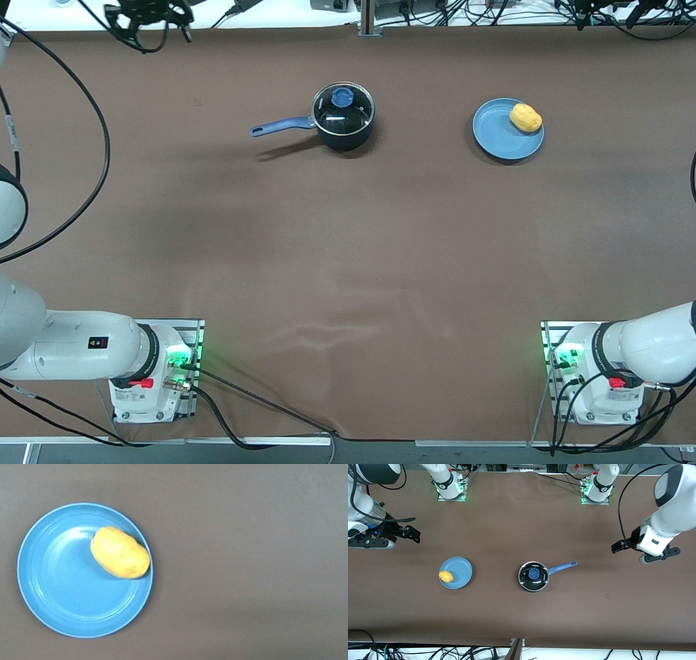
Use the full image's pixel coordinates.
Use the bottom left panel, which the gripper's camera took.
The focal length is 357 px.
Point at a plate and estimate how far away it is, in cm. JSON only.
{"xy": [66, 589], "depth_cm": 54.3}
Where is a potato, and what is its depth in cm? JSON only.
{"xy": [121, 551], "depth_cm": 48.6}
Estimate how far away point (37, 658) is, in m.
0.56
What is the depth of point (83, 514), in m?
0.52
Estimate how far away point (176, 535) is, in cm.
54.1
